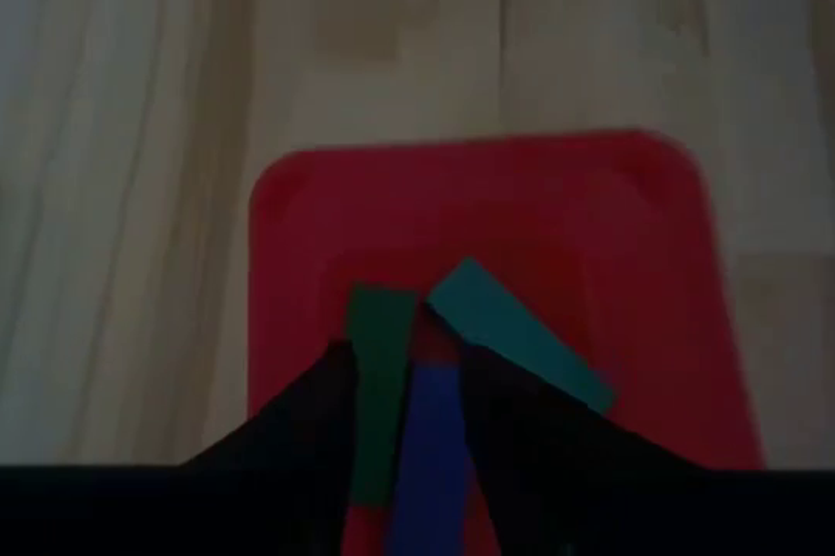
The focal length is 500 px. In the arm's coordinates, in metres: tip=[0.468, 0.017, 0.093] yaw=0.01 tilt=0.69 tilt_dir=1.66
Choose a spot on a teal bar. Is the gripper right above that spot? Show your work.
Teal bar: at (511, 340)
Going straight down, the gripper lands at: (411, 402)
Gap right in the image ≈ 0.036 m
Gap up in the image ≈ 0.021 m
Image right, in the arm's axes = (cos(yaw), sin(yaw)) = (cos(0.01), sin(0.01)) = (1.000, 0.010)
Image up, in the arm's axes = (-sin(yaw), cos(yaw)) = (-0.010, 1.000)
Move = gap right · image right + gap up · image up = 0.036 · (1.000, 0.010) + 0.021 · (-0.010, 1.000) = (0.036, 0.021) m
New position = tip + move = (0.468, 0.017) + (0.036, 0.021) = (0.504, 0.038) m
Length of the move = √(0.036² + 0.021²) = 0.042 m
Lined up (within 0.02 m)? 0.042 ≥ 0.02, so no
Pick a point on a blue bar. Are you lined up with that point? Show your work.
Blue bar: at (430, 447)
Going straight down, the gripper lands at: (411, 402)
Gap right in the image ≈ 0.007 m
Gap up in the image ≈ -0.015 m
Image right, in the arm's axes = (cos(yaw), sin(yaw)) = (cos(0.01), sin(0.01)) = (1.000, 0.010)
Image up, in the arm's axes = (-sin(yaw), cos(yaw)) = (-0.010, 1.000)
Move = gap right · image right + gap up · image up = 0.007 · (1.000, 0.010) + (-0.015) · (-0.010, 1.000) = (0.007, -0.015) m
New position = tip + move = (0.468, 0.017) + (0.007, -0.015) = (0.475, 0.002) m
Length of the move = √(0.007² + (-0.015)²) = 0.017 m
Lined up (within 0.02 m)? 0.017 < 0.02, so yes
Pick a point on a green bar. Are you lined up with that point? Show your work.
Green bar: at (381, 349)
Going straight down, the gripper lands at: (411, 402)
Gap right in the image ≈ -0.010 m
Gap up in the image ≈ 0.018 m
Image right, in the arm's axes = (cos(yaw), sin(yaw)) = (cos(0.01), sin(0.01)) = (1.000, 0.010)
Image up, in the arm's axes = (-sin(yaw), cos(yaw)) = (-0.010, 1.000)
Move = gap right · image right + gap up · image up = -0.010 · (1.000, 0.010) + 0.018 · (-0.010, 1.000) = (-0.010, 0.018) m
New position = tip + move = (0.468, 0.017) + (-0.010, 0.018) = (0.458, 0.035) m
Length of the move = √((-0.010)² + 0.018²) = 0.021 m
Lined up (within 0.02 m)? 0.021 ≥ 0.02, so no
